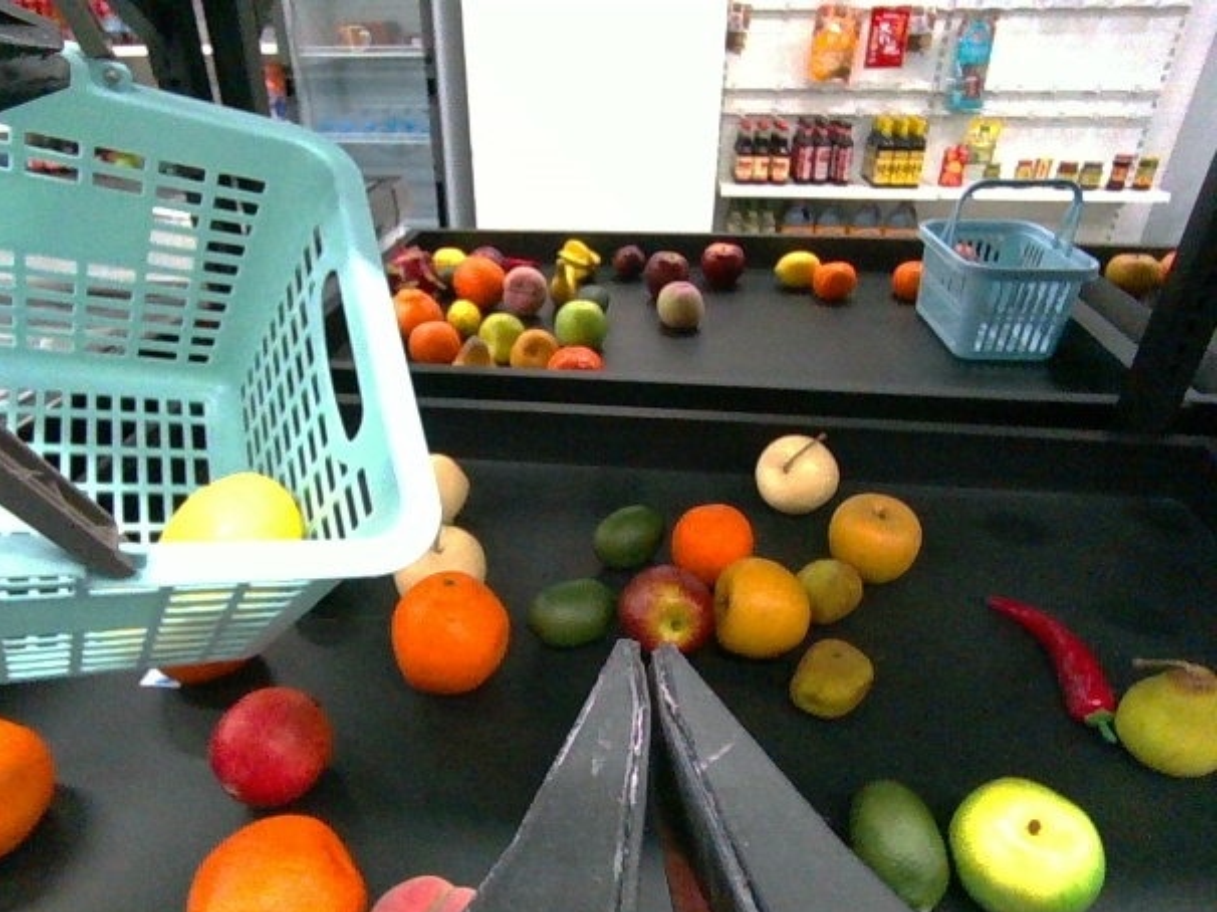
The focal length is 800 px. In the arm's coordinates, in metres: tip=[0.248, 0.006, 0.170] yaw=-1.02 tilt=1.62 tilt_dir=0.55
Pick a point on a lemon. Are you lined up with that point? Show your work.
Lemon: pixel (235, 509)
Where the gripper would land if lowered straight down: below the image
Offset right in the image ≈ -0.187 m
Offset up in the image ≈ 0.278 m
Image right, in the arm's axes = (cos(yaw), sin(yaw)) = (cos(-1.02), sin(-1.02)) = (0.523, -0.852)
Image up, in the arm's axes = (-sin(yaw), cos(yaw)) = (0.852, 0.523)
Move = offset right · image right + offset up · image up = -0.187 · (0.523, -0.852) + 0.278 · (0.852, 0.523) = (0.139, 0.305) m
New position = tip + move = (0.248, 0.006) + (0.139, 0.305) = (0.387, 0.311) m
Distance to move = √(0.139² + 0.305²) = 0.335 m
Lined up (within 0.02 m)? 0.335 ≥ 0.02, so no
